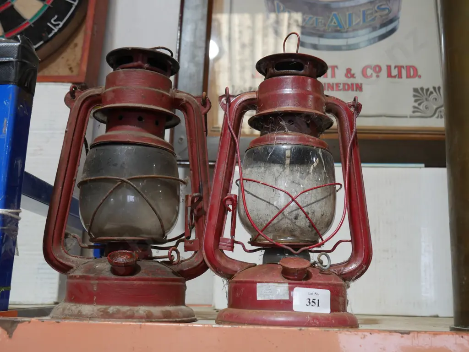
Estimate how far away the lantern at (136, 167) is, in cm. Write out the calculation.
Edge pixels: (129, 46), (122, 320)
Actual size ~ 28.5 cm
Size in pixels = sqrt((129 - 122)**2 + (320 - 46)**2) = 274 px
Focal length ~ 540 px
Distance from the camera = focal length * actual size / size in pixels = 540 * 28.5 / 274 = 56.2 cm
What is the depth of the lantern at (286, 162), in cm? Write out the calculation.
Edge pixels: (295, 33), (295, 327)
Actual size ~ 30.3 cm
Size in pixels = 327 - 33 = 294 px
Distance from the camera = focal length * actual size / size in pixels = 540 * 30.3 / 294 = 55.7 cm
